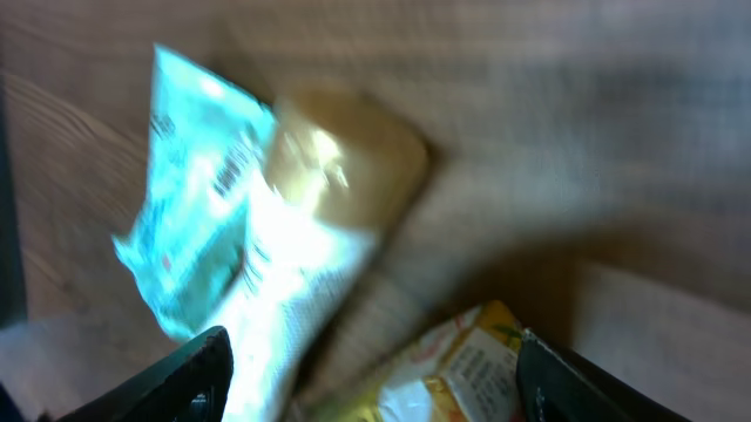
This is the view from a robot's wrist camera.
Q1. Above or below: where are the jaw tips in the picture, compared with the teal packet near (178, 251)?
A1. Below.

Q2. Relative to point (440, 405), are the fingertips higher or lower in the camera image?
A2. Higher.

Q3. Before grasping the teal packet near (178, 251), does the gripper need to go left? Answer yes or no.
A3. Yes.

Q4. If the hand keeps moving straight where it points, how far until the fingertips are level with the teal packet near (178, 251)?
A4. 7.8 centimeters.

